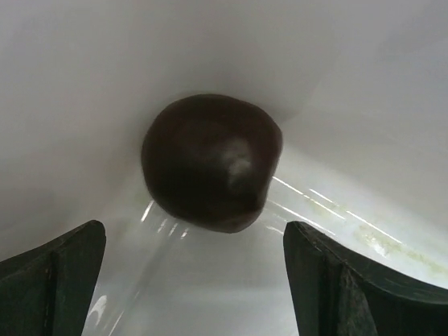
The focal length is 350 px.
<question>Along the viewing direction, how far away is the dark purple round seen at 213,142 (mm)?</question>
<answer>139</answer>
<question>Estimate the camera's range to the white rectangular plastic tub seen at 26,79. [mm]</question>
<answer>189</answer>
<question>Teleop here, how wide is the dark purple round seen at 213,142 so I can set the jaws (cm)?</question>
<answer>5.7</answer>
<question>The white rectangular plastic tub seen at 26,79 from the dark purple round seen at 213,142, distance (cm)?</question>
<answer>12.1</answer>
